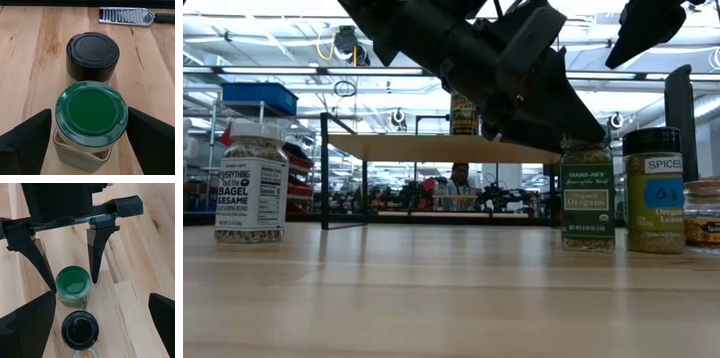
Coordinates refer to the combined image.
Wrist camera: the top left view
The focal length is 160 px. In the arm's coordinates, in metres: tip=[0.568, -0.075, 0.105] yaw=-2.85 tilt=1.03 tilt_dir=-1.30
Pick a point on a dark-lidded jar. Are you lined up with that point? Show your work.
Dark-lidded jar: pixel (92, 55)
Where the gripper would land if it went straight down: (88, 116)
Offset right in the image ≈ 0.004 m
Offset up in the image ≈ 0.045 m
Image right, in the arm's axes = (cos(yaw), sin(yaw)) = (cos(-2.85), sin(-2.85)) = (-0.958, -0.287)
Image up, in the arm's axes = (-sin(yaw), cos(yaw)) = (0.287, -0.958)
Move = offset right × image right + offset up × image up = 0.004 × (-0.958, -0.287) + 0.045 × (0.287, -0.958) = (0.009, -0.044) m
Goal = tip + move = (0.568, -0.075) + (0.009, -0.044) = (0.577, -0.119) m
Length of the move = √(0.009² + (-0.044)²) = 0.045 m
Lined up (within 0.02 m)? 0.045 ≥ 0.02, so no
